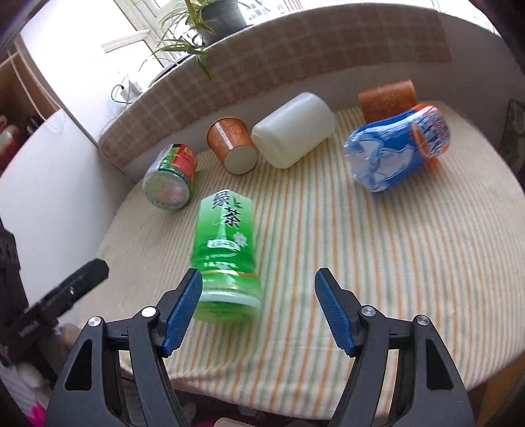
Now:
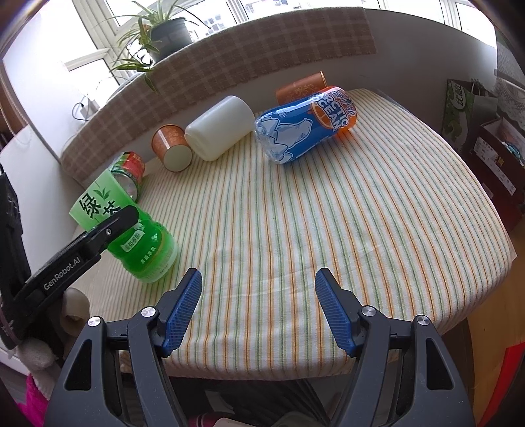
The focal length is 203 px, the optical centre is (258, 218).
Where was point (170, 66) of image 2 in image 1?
[228, 50]
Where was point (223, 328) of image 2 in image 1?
[297, 379]
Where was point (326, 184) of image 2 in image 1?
[419, 227]
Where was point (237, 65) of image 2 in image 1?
[307, 56]
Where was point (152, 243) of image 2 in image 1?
moved
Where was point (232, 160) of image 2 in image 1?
[309, 171]
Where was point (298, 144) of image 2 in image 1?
[398, 174]
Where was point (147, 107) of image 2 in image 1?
[200, 94]
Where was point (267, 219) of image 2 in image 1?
[357, 262]
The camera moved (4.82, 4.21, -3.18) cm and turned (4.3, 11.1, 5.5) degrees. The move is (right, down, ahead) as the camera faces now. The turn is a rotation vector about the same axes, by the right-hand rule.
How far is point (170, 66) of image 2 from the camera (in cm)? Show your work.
In image 1: (228, 50)
Lens distortion: too large to triangulate
Depth by eye ≈ 29.8 cm
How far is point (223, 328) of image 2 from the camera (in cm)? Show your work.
In image 1: (297, 379)
Lens distortion: too large to triangulate
Depth by eye ≈ 14.6 cm
